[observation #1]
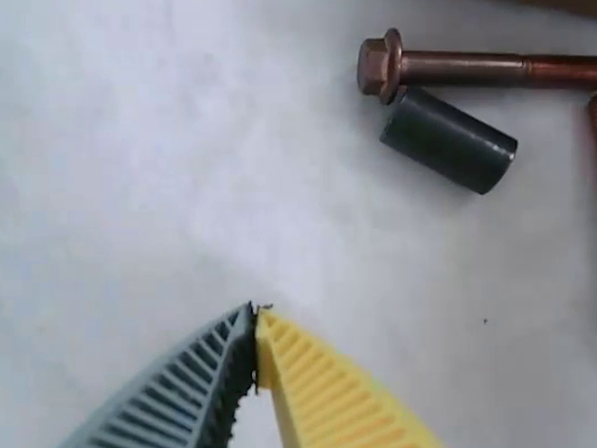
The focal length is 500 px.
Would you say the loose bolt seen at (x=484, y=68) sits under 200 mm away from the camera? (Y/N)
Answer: Y.
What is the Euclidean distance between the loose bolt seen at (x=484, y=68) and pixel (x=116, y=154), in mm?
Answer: 113 mm.
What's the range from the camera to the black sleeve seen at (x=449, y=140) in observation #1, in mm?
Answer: 141 mm.
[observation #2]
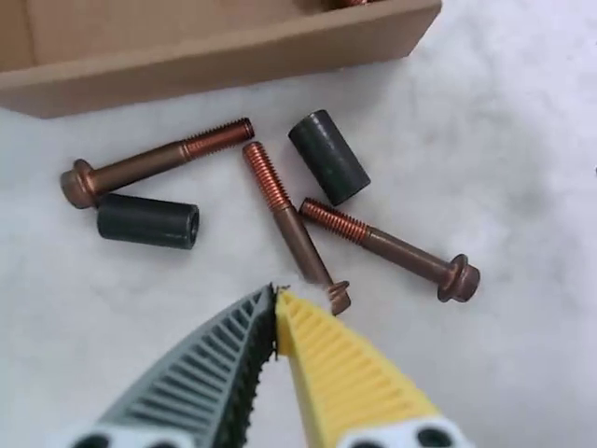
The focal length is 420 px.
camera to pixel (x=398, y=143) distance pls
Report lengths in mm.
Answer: 184 mm.
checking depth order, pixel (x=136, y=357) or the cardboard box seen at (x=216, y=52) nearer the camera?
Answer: The cardboard box seen at (x=216, y=52).
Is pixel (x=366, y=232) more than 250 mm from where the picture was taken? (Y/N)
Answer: N.
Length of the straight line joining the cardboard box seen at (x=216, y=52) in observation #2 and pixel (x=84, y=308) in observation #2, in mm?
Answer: 116 mm.
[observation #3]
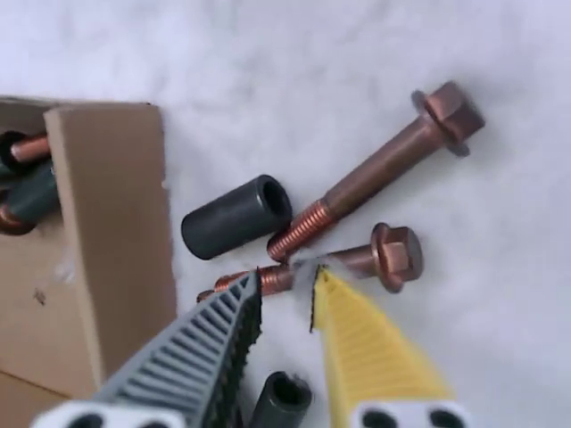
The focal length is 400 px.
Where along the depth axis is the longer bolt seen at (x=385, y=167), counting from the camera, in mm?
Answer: 112 mm.
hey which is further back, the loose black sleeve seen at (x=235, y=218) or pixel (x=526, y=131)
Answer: The loose black sleeve seen at (x=235, y=218).
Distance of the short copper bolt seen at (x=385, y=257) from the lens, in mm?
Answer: 118 mm.
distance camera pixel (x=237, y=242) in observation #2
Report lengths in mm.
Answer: 179 mm.
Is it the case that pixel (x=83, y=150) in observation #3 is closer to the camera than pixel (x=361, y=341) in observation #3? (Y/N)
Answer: N.
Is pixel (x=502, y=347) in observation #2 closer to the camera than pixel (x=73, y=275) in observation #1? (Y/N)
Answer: N.
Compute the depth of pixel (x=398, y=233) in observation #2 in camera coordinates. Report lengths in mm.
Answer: 182 mm.
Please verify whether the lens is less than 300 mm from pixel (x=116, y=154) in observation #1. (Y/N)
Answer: Y.
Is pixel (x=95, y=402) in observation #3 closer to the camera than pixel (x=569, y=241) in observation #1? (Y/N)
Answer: Y.
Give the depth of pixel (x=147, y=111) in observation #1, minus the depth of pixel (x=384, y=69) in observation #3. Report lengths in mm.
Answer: 43 mm.
